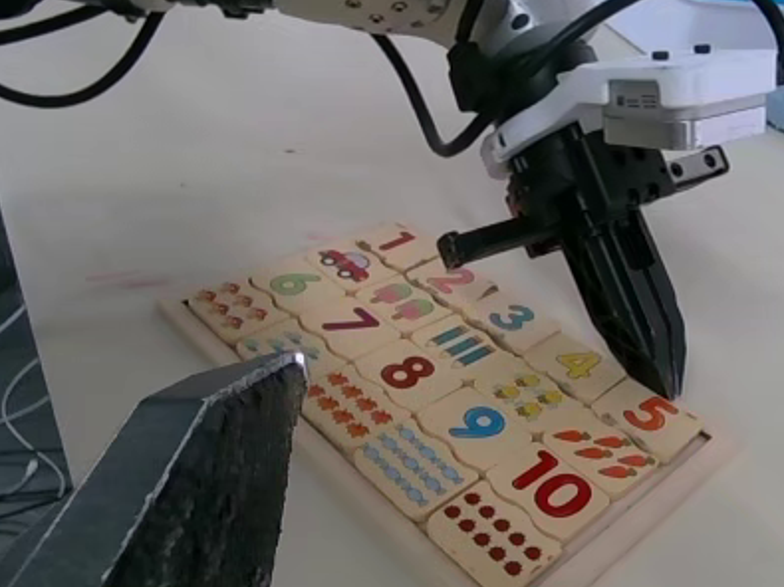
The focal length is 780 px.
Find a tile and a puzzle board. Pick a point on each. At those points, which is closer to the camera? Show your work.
Tile: at (505, 560), depth ~ 23.3 cm
Puzzle board: at (487, 439), depth ~ 27.1 cm
Comparison: 23.3 < 27.1
Closer to the camera: tile
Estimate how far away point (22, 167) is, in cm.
39.0
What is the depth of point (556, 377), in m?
0.303
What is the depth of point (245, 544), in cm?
8.0
